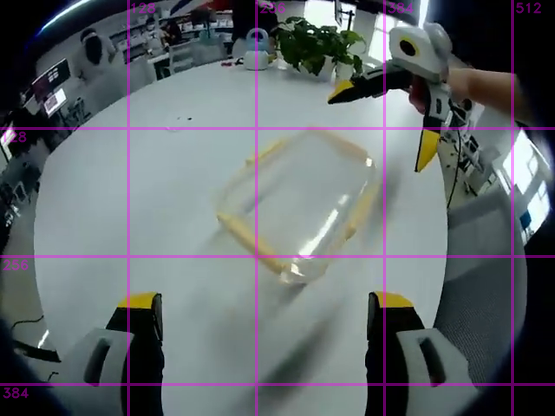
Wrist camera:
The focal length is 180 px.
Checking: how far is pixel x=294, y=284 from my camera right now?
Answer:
17.7 centimetres.
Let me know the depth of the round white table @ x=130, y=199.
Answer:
21.5 centimetres.
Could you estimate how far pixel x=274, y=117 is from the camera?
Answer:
36.5 centimetres.
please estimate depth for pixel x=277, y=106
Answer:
40.4 centimetres.
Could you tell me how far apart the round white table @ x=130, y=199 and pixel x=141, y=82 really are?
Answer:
142.4 centimetres.
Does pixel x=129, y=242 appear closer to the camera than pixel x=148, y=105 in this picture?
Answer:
Yes.
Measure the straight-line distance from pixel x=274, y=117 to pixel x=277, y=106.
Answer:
6.9 centimetres.
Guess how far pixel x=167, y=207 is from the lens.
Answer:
21.5 centimetres.
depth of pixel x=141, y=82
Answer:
88.4 centimetres.
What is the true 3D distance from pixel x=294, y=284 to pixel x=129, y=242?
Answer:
20.7 centimetres.
